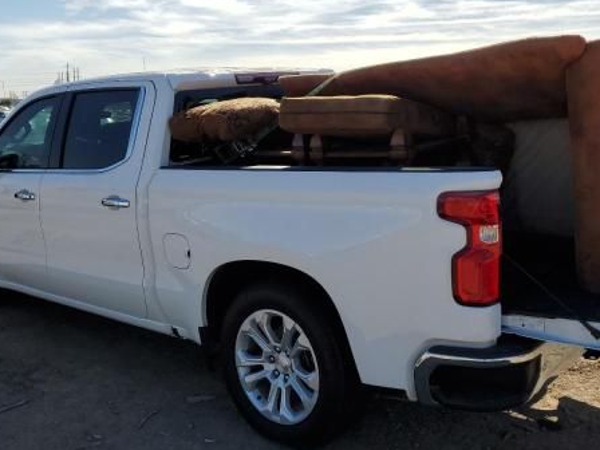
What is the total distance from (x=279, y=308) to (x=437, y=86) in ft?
4.38

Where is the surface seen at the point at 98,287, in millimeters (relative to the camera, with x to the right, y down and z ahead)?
(-1262, 390, 4628)

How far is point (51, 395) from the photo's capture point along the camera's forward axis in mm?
4467

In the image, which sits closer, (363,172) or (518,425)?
(363,172)

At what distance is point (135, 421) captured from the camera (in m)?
4.09

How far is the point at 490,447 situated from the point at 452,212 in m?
1.46

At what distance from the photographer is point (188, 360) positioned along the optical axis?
499 centimetres

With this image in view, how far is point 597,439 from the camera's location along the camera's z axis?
11.9 feet

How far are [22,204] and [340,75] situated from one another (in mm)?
2587

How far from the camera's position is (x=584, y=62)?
2989 mm

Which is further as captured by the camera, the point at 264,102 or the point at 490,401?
the point at 264,102

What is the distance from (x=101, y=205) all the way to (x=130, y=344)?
4.51 ft

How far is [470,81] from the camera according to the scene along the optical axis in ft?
11.1

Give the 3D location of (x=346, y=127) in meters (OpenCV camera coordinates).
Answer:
(0.22, -0.46, 3.41)

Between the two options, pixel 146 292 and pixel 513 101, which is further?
pixel 146 292

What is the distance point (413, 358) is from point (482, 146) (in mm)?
1448

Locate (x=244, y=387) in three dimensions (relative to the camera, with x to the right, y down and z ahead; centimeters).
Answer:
(-29, 85, 380)

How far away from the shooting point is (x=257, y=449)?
370cm

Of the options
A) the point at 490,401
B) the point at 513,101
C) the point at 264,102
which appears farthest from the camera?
the point at 264,102

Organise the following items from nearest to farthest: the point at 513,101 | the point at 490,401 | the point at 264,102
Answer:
1. the point at 490,401
2. the point at 513,101
3. the point at 264,102

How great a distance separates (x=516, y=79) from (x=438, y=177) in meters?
0.76

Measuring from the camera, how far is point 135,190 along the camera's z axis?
415cm

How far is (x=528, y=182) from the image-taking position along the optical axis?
4266mm
